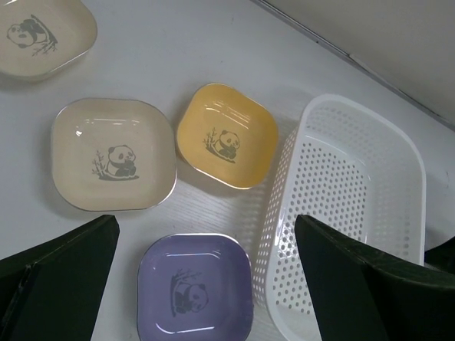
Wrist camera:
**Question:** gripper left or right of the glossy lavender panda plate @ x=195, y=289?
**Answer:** right

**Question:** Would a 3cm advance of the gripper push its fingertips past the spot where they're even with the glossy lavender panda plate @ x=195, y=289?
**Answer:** nope

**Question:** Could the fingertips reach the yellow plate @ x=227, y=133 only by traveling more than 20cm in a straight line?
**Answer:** yep

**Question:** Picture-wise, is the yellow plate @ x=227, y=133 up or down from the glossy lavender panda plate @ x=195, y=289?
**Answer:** up

